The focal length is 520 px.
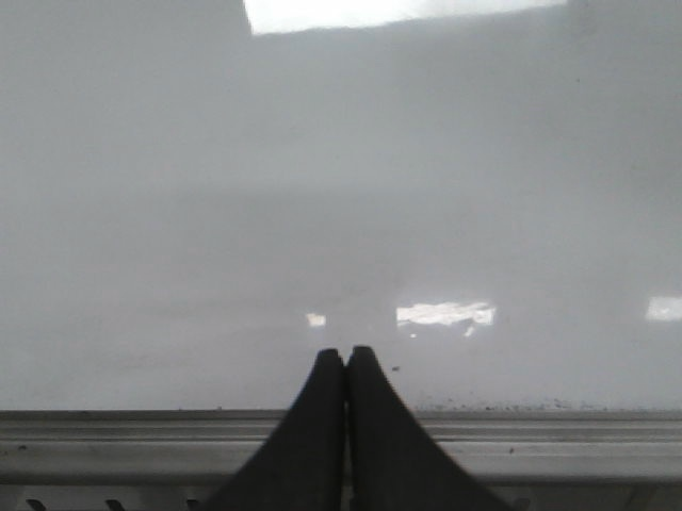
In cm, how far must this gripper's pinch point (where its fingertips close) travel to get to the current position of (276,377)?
4.9

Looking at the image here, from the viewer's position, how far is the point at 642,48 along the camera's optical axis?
162mm

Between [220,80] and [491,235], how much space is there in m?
0.10

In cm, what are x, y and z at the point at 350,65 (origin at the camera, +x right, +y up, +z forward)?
(0.2, 5.7, 16.5)

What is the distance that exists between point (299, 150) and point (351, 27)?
0.04 meters

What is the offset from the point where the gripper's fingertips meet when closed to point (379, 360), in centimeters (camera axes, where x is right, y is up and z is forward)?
(1.0, -0.4, 4.3)

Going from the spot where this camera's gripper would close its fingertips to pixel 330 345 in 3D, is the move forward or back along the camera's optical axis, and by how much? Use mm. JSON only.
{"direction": "forward", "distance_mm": 44}

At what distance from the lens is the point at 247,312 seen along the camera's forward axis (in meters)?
0.16

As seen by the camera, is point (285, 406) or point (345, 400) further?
point (285, 406)

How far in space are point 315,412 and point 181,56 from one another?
0.13 meters

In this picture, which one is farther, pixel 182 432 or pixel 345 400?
pixel 182 432

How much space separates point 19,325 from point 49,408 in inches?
1.08

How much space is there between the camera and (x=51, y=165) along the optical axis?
0.545 ft

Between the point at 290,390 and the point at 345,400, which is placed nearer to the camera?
the point at 345,400

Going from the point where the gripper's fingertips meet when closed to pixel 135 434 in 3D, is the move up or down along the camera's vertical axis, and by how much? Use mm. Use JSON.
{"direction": "down", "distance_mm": 26}

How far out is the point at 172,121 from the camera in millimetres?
166

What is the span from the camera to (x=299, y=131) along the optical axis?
0.17 metres

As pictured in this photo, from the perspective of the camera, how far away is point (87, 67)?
0.17m

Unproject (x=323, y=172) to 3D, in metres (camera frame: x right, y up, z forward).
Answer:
(-0.007, 0.022, 0.164)

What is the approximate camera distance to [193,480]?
155mm

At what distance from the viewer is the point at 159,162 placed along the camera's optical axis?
0.17 metres

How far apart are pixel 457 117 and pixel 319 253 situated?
6.1 cm

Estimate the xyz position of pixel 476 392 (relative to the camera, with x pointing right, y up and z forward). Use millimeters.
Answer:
(40, -45, 159)

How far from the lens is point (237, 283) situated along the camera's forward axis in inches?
6.40

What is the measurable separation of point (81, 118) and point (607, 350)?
7.01 inches
